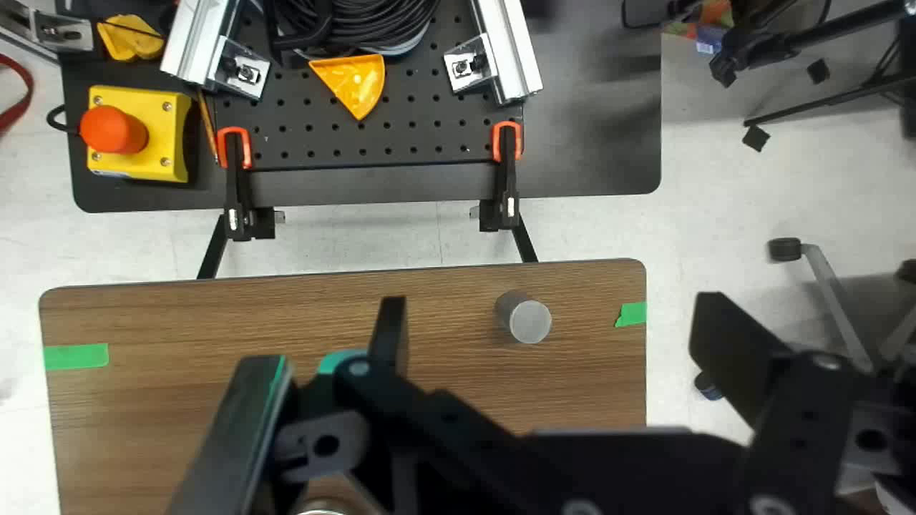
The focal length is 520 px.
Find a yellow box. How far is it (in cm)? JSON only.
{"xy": [162, 134], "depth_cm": 46.2}
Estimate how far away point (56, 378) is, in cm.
52.9
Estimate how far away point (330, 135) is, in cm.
52.2
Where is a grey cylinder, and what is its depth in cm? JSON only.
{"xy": [526, 318], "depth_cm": 51.7}
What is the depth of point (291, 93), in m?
0.516
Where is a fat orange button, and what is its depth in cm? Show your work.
Position in the image: (113, 130)
Opposite edges: (110, 153), (118, 108)
Span in the image = √((118 - 110)² + (153 - 108)²) = 46 px
Actual span ≈ 3.6 cm
Distance from the camera = focal length · actual span / span in the image = 520 · 3.6 / 46 = 40.7 cm
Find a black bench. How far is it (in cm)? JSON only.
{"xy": [594, 144], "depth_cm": 56.6}
